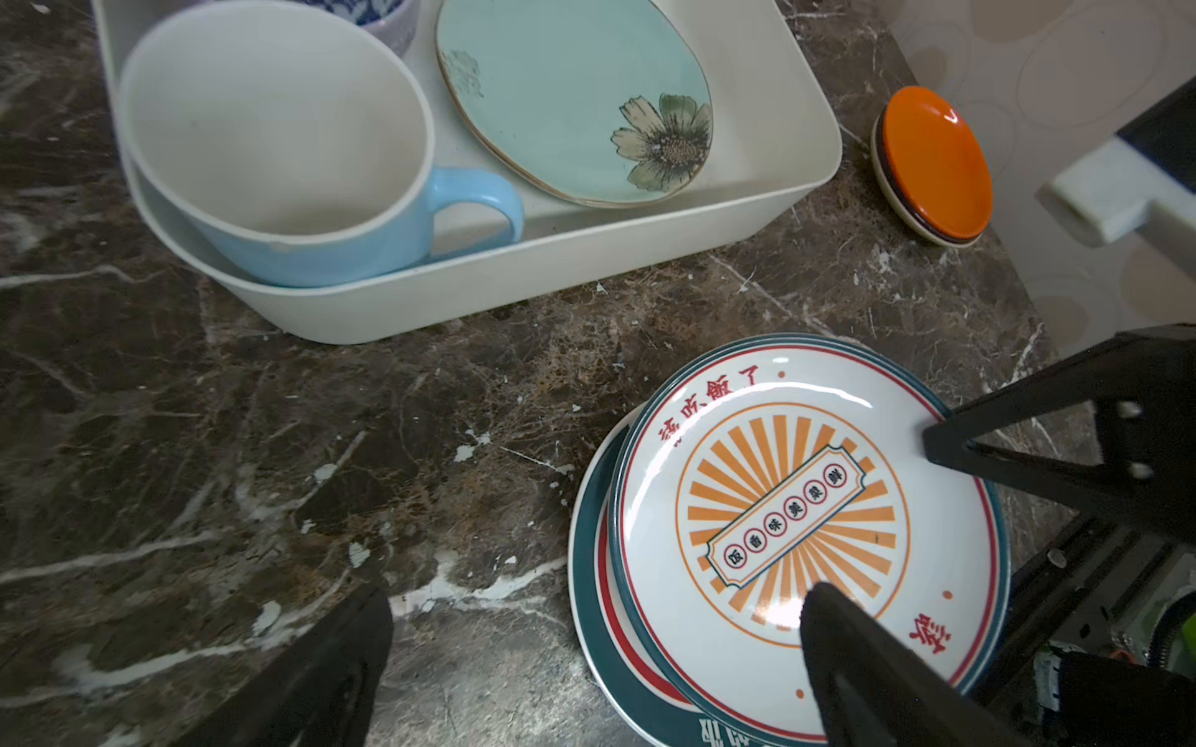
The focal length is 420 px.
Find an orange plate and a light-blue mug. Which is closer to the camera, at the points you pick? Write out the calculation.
Orange plate: at (932, 149), depth ~ 42.0 cm
Light-blue mug: at (276, 115), depth ~ 16.3 cm
Compare the depths: 16.3 < 42.0
Closer: light-blue mug
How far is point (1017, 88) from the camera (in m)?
0.48
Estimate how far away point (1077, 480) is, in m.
0.17
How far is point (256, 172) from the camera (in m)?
0.17
